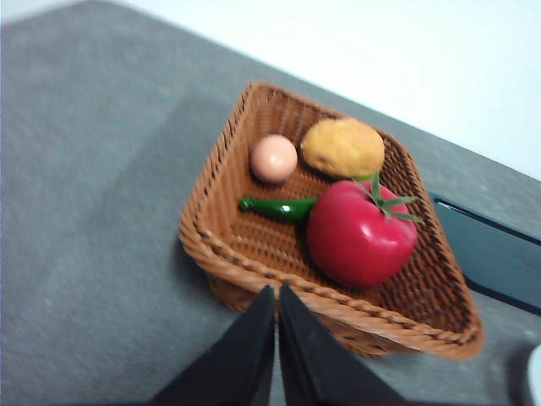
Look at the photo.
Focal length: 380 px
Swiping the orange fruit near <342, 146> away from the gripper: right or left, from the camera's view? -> right
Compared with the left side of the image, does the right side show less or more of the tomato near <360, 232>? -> more
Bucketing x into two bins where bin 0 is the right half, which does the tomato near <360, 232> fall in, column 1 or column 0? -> column 0
